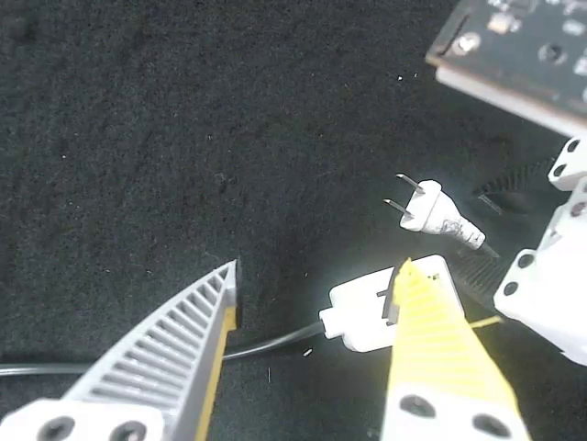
From where the picture was taken, the point at <354, 223> is about 18.9 cm away.
The point at <190, 43> appears at a camera distance of 20.0 cm.
Of the point at <44, 334> and the point at <467, 109>, the one in front from the camera's view is the point at <44, 334>.
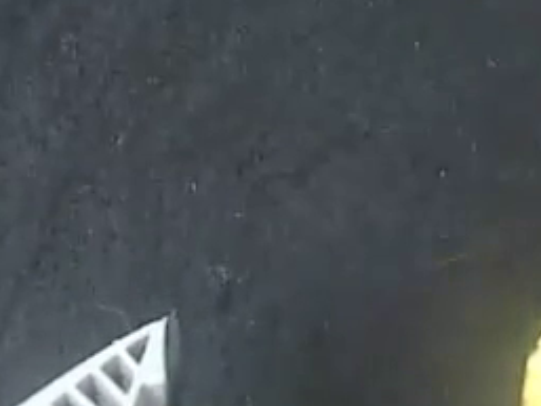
From where the picture was taken, the point at <510, 87> is about 21.1 cm away.
The point at <3, 110> appears at a camera distance of 19.8 cm.
